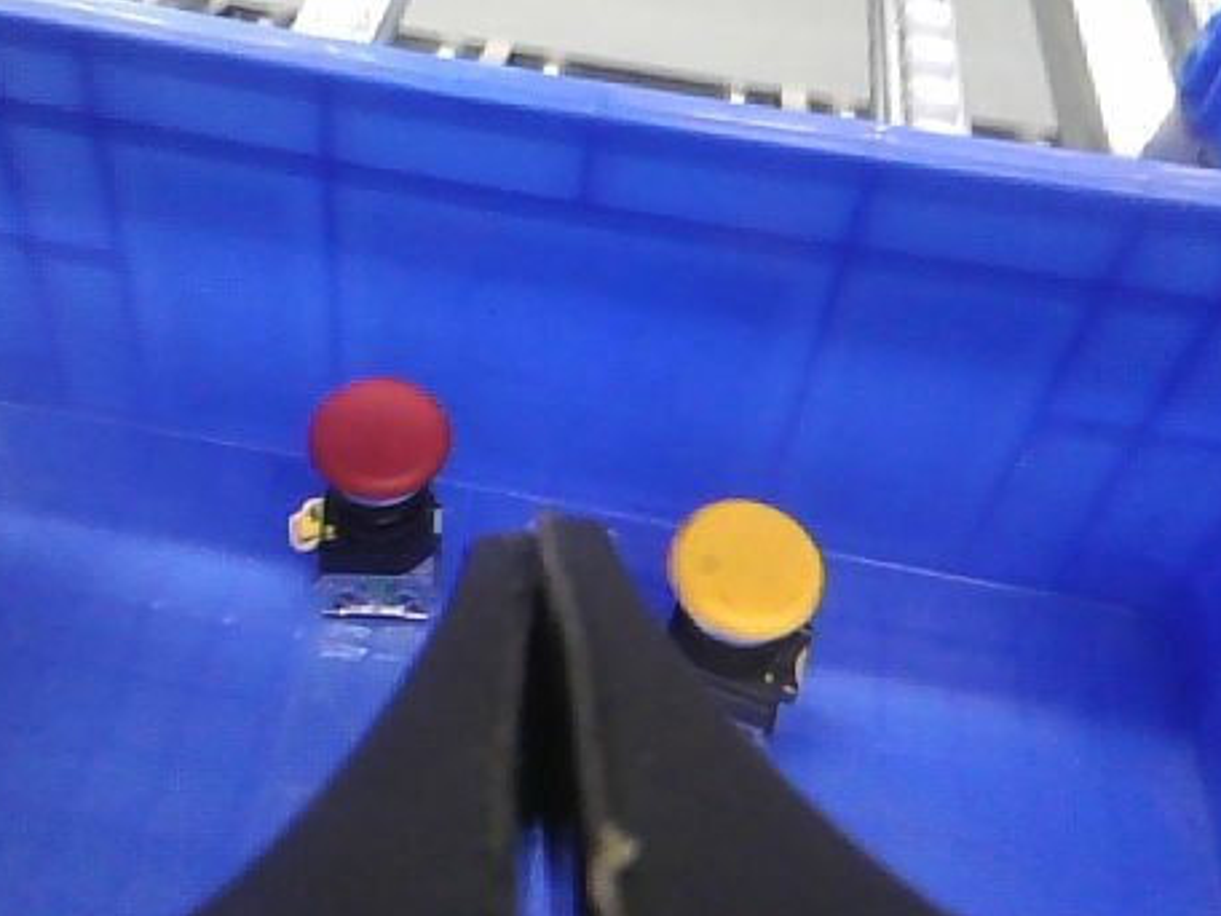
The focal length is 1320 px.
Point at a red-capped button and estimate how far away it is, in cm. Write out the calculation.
Position in the image: (376, 432)
Opposite edges: (309, 439), (451, 439)
Span in the image = 451 - 309 = 142 px
Real span ≈ 3.8 cm
Distance from the camera = focal length × real span / span in the image = 1320 × 3.8 / 142 = 35.3 cm
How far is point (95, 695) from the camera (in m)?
0.38
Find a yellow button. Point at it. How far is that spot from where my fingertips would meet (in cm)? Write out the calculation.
Where the fingertips would meet: pixel (547, 628), depth ≈ 11.7 cm
Yellow button: pixel (745, 566), depth ≈ 32.9 cm
Forward = object depth - fingertip depth = 32.9 - 11.7 = 21.2 cm
Right of the fingertips ≈ 5.5 cm
Down from the fingertips ≈ 4.3 cm
Total distance = √(forward² + right² + down²) = √(21.2² + 5.5² + 4.3²) = 22.3 cm
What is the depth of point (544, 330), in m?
0.38
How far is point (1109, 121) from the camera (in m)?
0.61
